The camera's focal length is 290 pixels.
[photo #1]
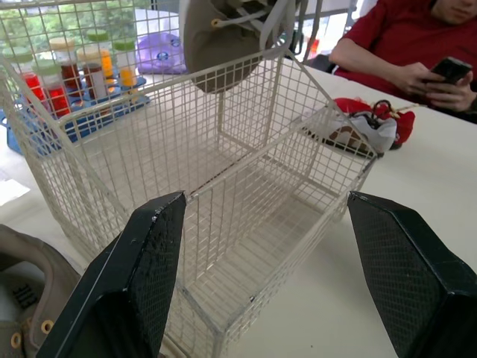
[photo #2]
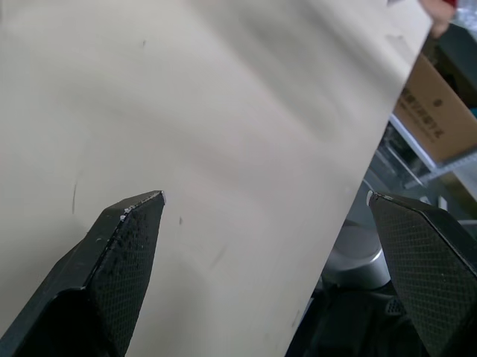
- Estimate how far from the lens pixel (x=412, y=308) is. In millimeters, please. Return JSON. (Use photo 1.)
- {"value_mm": 65}
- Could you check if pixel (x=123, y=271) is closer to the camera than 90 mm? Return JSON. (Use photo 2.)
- {"value": true}
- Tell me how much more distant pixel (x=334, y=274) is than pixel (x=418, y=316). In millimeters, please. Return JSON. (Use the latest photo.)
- {"value_mm": 276}
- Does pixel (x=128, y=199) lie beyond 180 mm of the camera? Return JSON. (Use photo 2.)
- {"value": false}
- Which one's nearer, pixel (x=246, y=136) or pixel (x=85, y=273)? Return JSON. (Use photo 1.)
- {"value": "pixel (x=85, y=273)"}
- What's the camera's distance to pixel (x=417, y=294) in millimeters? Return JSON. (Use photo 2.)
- {"value_mm": 74}
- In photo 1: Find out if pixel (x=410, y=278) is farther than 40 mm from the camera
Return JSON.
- {"value": true}
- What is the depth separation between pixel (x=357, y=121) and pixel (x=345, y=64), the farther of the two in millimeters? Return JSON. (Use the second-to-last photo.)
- {"value_mm": 551}
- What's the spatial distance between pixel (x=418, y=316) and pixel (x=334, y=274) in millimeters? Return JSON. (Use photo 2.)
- {"value_mm": 295}
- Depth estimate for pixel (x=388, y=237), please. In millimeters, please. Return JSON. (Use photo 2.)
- {"value_mm": 89}
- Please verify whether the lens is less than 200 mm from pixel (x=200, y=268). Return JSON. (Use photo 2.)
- {"value": true}
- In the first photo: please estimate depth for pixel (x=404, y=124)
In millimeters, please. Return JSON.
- {"value_mm": 482}
